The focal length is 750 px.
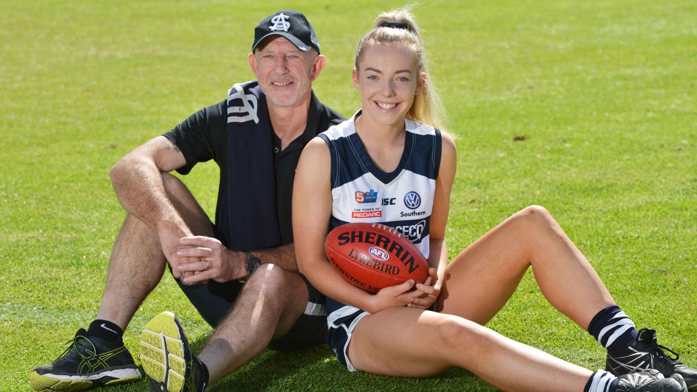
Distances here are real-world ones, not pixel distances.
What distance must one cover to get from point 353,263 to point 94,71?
34.0 feet

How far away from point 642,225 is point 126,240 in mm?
3759

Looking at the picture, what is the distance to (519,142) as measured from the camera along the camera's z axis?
26.1ft

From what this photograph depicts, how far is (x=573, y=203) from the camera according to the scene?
6.11m

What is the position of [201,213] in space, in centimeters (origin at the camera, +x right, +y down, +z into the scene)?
(-79, 9, 400)

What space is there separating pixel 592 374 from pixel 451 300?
0.87m

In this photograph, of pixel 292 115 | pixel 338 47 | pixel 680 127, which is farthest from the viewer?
pixel 338 47

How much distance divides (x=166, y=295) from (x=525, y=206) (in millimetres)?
2971

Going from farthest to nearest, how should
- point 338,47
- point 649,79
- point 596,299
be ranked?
point 338,47 > point 649,79 > point 596,299

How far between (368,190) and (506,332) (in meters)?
1.26

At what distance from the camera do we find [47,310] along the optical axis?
14.4ft

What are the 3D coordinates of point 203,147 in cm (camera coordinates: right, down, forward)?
(-79, -26, 411)

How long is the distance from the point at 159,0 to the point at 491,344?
19.0 m

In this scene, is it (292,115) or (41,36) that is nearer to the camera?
(292,115)

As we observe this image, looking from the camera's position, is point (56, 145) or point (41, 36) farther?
point (41, 36)

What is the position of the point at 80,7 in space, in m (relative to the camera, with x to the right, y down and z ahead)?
(-6.67, -4.70, 18.66)

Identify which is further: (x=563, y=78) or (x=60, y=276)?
(x=563, y=78)

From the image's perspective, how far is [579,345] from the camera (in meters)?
3.88

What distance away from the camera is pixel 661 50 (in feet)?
41.2

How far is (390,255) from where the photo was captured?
10.9ft

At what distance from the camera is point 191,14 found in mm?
17891

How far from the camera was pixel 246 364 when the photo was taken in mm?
3588

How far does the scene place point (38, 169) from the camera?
743cm
